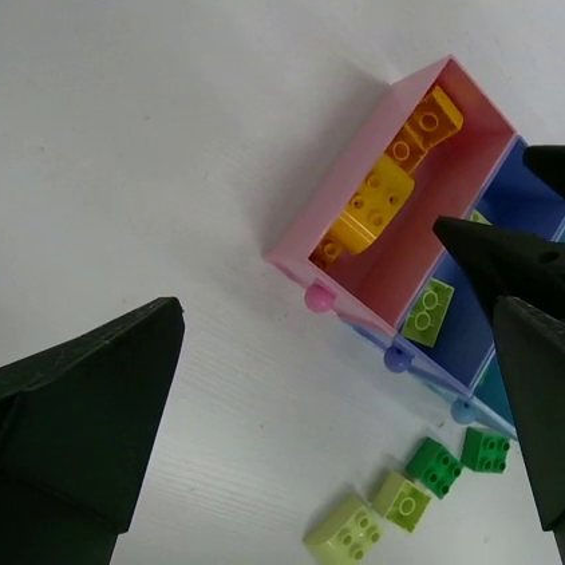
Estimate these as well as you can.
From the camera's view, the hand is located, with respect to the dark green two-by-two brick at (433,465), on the left.
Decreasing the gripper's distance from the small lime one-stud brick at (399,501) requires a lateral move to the right.
